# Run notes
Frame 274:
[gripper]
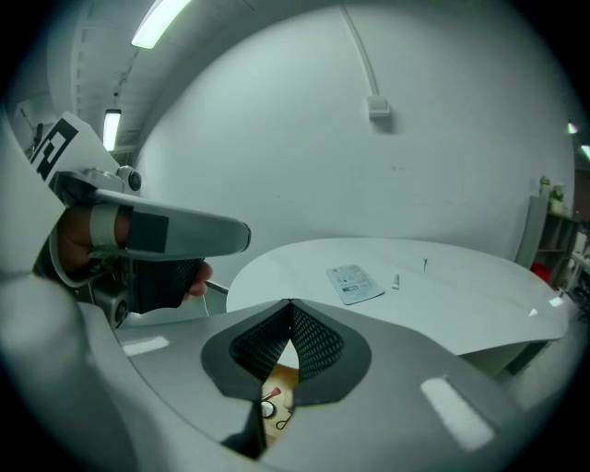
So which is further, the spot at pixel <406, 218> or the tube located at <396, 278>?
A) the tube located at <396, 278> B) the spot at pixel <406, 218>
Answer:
B) the spot at pixel <406, 218>
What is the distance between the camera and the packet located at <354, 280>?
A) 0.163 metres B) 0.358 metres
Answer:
B) 0.358 metres
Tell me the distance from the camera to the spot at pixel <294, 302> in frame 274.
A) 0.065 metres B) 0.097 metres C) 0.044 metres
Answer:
B) 0.097 metres
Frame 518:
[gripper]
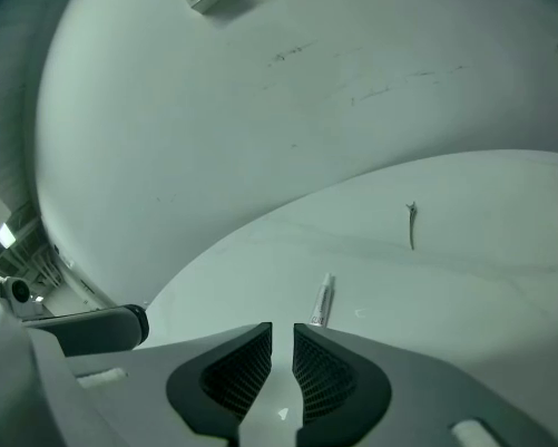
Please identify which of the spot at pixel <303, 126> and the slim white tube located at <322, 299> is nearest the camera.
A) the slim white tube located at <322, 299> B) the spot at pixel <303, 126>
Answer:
A) the slim white tube located at <322, 299>
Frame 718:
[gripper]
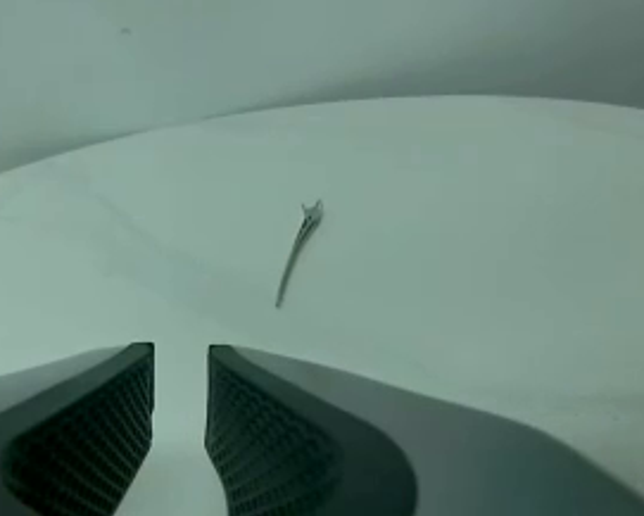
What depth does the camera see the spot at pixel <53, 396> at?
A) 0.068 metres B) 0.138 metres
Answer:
A) 0.068 metres
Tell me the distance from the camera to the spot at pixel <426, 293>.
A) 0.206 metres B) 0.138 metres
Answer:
A) 0.206 metres
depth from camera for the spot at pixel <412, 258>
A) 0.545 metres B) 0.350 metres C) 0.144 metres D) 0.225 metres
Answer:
D) 0.225 metres
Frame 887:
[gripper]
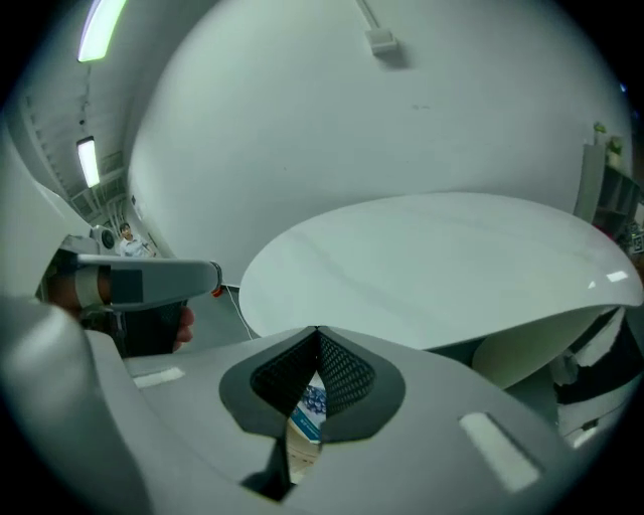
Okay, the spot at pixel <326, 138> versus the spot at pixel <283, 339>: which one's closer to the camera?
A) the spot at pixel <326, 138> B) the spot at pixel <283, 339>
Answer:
B) the spot at pixel <283, 339>
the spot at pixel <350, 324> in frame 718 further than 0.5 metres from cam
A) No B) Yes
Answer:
A) No
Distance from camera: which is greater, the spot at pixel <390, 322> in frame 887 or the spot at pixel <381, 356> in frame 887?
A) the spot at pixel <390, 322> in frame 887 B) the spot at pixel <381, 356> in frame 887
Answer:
A) the spot at pixel <390, 322> in frame 887
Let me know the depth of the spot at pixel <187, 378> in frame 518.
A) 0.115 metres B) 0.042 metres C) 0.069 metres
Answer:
B) 0.042 metres
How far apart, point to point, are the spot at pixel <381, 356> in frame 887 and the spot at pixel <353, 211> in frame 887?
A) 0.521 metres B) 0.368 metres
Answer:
A) 0.521 metres
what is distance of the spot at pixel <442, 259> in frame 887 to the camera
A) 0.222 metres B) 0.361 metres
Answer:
A) 0.222 metres
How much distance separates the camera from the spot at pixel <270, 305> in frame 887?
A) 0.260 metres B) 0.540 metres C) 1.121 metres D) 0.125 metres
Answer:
A) 0.260 metres
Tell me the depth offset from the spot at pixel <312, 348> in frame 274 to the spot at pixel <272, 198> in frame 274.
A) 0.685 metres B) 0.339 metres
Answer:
A) 0.685 metres
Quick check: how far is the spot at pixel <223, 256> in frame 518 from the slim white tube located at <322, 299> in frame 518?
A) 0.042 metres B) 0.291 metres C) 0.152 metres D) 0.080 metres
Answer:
B) 0.291 metres
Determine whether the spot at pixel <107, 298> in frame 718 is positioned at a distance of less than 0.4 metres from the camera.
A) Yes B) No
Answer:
A) Yes
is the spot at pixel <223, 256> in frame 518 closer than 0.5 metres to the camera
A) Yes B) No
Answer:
A) Yes
